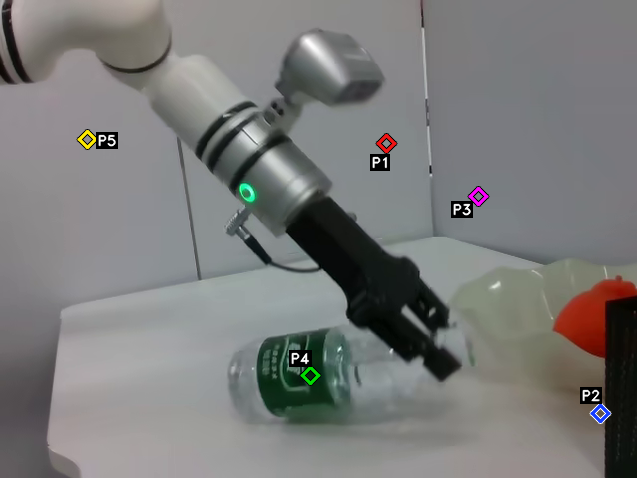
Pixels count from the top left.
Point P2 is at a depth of 43.0 centimetres.
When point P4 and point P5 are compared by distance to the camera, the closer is point P4.
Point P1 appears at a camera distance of 99.3 centimetres.
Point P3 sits 93.0 centimetres from the camera.
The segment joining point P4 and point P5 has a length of 56.3 centimetres.
